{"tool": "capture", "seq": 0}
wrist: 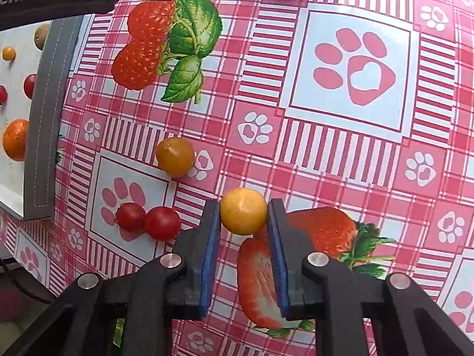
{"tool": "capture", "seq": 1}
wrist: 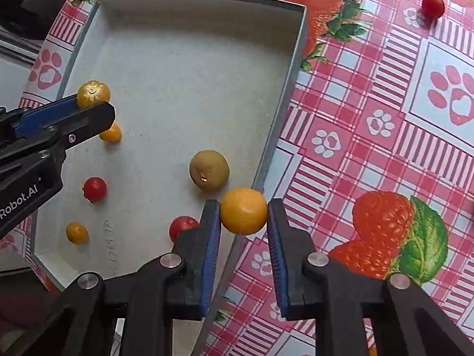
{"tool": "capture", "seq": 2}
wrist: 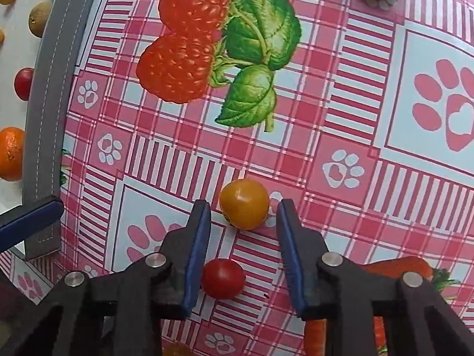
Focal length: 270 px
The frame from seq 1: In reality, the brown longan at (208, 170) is 2.7 cm wide.
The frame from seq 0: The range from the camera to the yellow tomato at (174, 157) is 14.9 cm.
